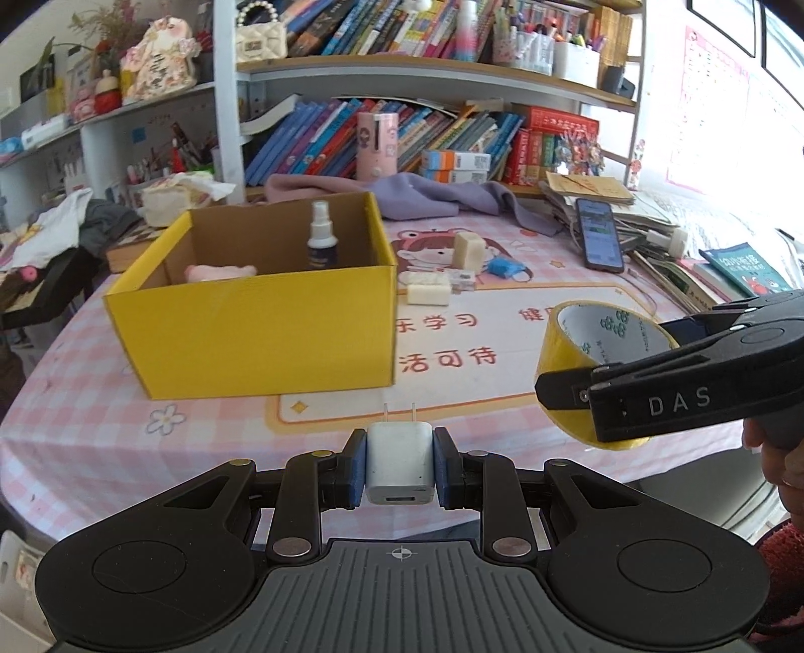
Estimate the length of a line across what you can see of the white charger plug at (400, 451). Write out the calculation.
True size ≈ 3.0 cm
Endpoints: (400, 421), (400, 505)
Size in the image = 505 − 421 = 84 px
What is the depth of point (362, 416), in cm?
30.1
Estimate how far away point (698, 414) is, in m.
0.085
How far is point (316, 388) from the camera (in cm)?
31.6
